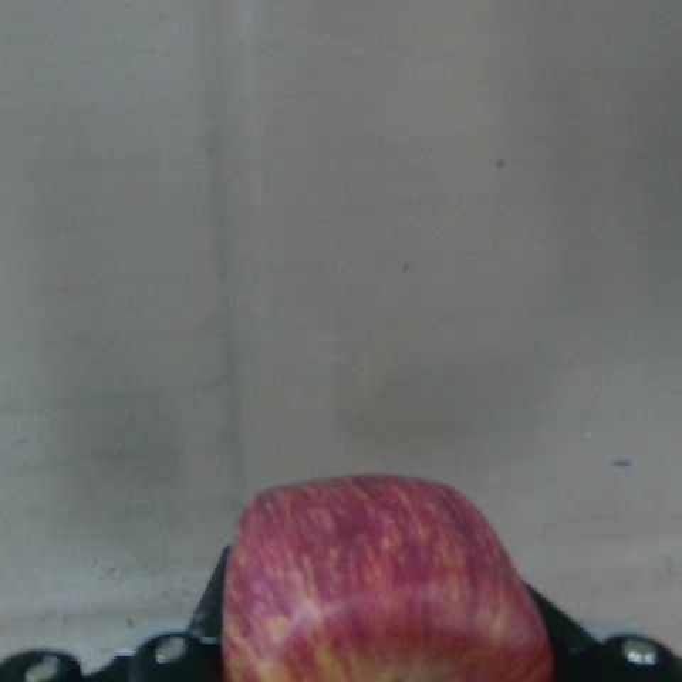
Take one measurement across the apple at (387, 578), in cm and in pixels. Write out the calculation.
Physical span ≈ 5.9 cm
Opposite edges: (226, 578), (519, 578)
Span in the image = 519 - 226 = 293 px
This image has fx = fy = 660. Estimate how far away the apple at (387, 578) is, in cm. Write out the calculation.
Depth = focal length × physical span / span in the image = 660 × 5.9 / 293 = 13.3 cm
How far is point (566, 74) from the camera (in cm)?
22.2
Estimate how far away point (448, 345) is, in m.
0.224
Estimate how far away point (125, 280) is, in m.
0.220
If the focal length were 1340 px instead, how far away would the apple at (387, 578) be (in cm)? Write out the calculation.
Depth = focal length × physical span / span in the image = 1340 × 5.9 / 293 = 27.0 cm
